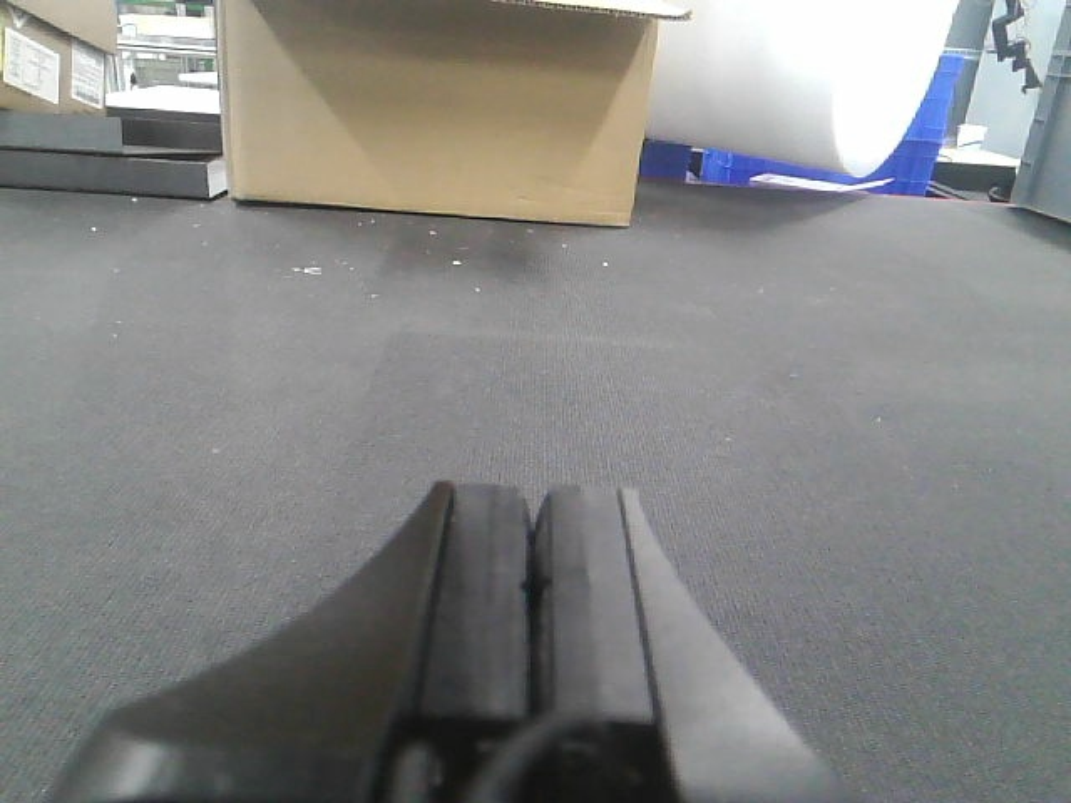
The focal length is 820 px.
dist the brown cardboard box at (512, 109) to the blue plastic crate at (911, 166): 99.4 cm
